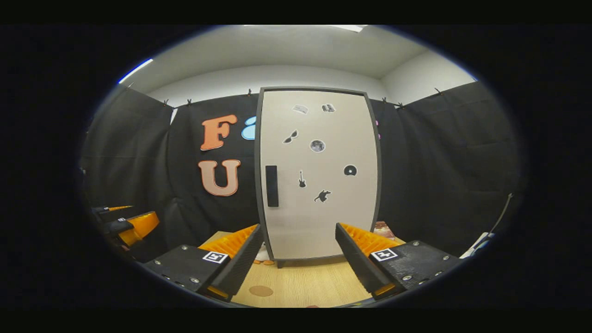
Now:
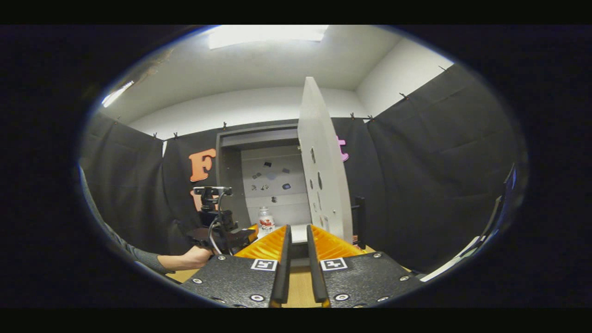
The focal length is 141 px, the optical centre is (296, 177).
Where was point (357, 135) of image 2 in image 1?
[388, 119]
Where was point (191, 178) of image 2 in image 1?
[202, 147]
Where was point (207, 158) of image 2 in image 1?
[224, 124]
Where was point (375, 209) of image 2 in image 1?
[399, 196]
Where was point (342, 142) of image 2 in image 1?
[376, 123]
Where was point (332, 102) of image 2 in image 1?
[360, 86]
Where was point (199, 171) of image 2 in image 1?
[213, 139]
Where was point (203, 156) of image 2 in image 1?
[220, 122]
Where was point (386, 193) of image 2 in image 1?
[410, 181]
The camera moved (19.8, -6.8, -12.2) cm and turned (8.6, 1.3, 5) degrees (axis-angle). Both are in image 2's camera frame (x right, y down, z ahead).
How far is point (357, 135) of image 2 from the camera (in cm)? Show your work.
Match in image 1: (388, 119)
Lens distortion: too large to triangulate
Depth: about 116.3 cm
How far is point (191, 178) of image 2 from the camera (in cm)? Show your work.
Match in image 1: (202, 147)
Lens distortion: too large to triangulate
Depth: about 94.0 cm
